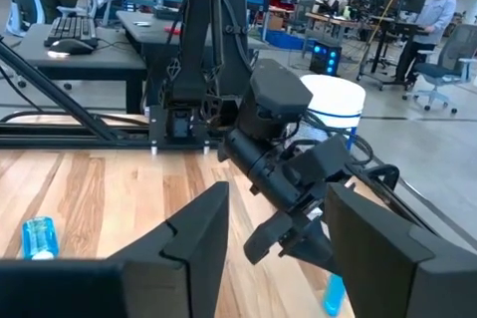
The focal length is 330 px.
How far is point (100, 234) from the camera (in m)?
0.444
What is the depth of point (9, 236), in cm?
41.8
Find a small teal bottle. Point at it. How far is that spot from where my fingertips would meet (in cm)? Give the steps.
Where the fingertips would meet: pixel (278, 194), depth ≈ 10.9 cm
Small teal bottle: pixel (40, 242), depth ≈ 39.1 cm
Ahead = object depth - fingertip depth = 39.1 - 10.9 = 28.2 cm
Right of the fingertips ≈ -26.1 cm
Down from the fingertips ≈ 10.7 cm
Total distance = √(ahead² + right² + down²) = √(28.2² + (-26.1)² + 10.7²) = 39.9 cm
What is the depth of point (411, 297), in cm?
5.9
